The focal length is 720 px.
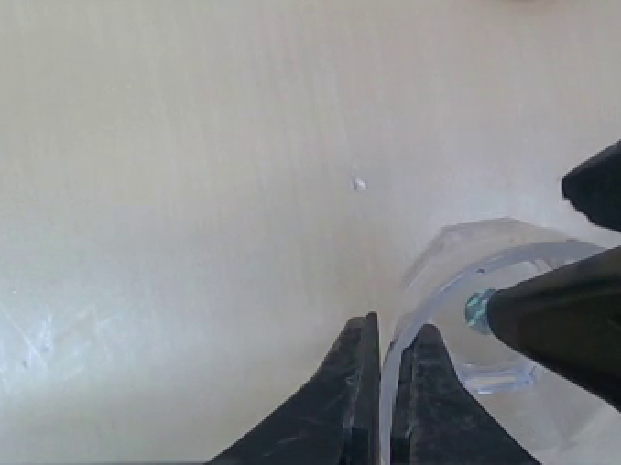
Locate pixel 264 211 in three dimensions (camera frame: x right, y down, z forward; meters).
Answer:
(-0.016, -0.008, 0.269)

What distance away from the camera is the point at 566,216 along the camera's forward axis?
27.8 centimetres

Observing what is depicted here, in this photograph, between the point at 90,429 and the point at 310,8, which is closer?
the point at 90,429

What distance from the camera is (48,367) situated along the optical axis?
254mm

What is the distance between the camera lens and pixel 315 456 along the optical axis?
8.1 centimetres

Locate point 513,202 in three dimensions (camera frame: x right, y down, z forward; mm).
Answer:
(81, -12, 278)

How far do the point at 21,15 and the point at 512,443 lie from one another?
252 mm

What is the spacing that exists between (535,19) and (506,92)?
3.6 centimetres

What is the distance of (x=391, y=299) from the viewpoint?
0.876ft

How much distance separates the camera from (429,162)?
0.278 meters

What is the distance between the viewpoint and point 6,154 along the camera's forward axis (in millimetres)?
266

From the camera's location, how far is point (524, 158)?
28.2 cm

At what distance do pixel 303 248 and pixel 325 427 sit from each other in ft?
0.586

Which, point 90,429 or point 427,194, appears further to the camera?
point 427,194

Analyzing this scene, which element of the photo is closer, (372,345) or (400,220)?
(372,345)

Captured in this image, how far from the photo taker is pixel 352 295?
0.266 meters

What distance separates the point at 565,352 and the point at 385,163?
0.504ft

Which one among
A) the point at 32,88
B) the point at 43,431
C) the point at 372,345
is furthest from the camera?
the point at 32,88

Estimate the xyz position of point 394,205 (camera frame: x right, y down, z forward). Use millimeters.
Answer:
(33, -10, 274)

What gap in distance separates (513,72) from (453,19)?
0.108 ft

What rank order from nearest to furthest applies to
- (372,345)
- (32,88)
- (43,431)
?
(372,345) → (43,431) → (32,88)

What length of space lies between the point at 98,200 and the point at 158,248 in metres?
0.026

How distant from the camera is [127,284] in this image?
26.1 centimetres
